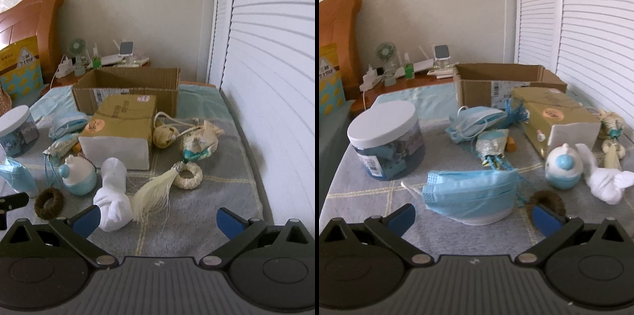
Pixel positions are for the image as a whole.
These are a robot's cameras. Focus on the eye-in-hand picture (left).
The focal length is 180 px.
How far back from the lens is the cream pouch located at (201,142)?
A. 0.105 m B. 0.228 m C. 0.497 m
B
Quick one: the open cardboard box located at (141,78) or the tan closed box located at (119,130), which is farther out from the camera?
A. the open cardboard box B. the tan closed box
A
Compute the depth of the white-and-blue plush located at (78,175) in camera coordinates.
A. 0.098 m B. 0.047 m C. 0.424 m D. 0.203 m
D
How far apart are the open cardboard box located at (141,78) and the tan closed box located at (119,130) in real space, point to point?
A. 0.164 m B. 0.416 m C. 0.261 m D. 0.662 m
C
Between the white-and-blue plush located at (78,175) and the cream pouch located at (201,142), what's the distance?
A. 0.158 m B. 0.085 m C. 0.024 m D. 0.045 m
A
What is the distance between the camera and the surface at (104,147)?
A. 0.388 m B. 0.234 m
B
